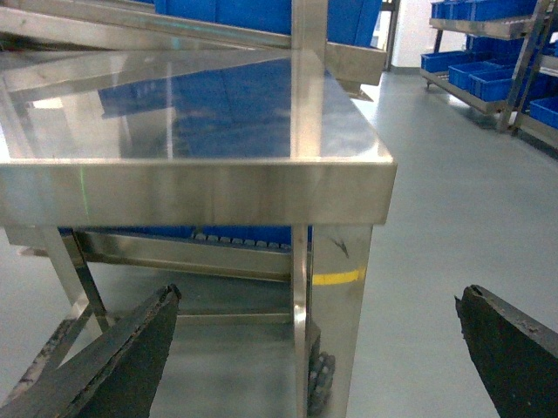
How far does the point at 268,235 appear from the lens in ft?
3.317

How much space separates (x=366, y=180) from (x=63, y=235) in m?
0.830

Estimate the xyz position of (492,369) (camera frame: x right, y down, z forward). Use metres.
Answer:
(0.051, 0.038, 0.085)

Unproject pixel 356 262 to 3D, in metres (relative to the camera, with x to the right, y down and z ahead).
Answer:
(0.049, 0.032, 0.242)

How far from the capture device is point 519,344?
0.075 metres

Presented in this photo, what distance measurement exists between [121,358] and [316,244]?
0.170 metres

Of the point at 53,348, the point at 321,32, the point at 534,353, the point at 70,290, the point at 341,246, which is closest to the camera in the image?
the point at 534,353

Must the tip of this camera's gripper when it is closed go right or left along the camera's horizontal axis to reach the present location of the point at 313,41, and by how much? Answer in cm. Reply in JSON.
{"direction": "right", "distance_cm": 4.5}

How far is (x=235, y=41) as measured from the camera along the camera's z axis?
68.4 cm

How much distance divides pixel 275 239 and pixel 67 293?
597 millimetres

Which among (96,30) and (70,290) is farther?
(70,290)

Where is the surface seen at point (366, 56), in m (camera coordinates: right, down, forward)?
(0.169, -0.332, 0.714)

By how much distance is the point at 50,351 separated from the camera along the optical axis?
0.771m

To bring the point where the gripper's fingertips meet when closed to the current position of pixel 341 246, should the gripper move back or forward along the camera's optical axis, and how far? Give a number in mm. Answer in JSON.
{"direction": "forward", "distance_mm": 134}

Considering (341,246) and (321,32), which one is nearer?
(341,246)

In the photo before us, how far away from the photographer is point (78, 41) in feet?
2.190

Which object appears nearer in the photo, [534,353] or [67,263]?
[534,353]

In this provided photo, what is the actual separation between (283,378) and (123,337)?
0.958m

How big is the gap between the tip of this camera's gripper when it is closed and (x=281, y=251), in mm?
892

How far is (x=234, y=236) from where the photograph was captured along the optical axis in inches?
39.77

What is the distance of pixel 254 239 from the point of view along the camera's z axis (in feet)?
3.344

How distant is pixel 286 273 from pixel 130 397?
0.948m

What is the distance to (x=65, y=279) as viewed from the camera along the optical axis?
943mm

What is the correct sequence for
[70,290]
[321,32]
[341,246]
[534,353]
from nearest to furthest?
[534,353] → [341,246] → [321,32] → [70,290]

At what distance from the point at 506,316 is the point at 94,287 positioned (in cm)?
106.3

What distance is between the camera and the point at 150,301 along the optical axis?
9.1cm

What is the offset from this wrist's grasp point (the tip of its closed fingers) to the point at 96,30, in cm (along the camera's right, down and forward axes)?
(-36.5, -37.7, 55.3)
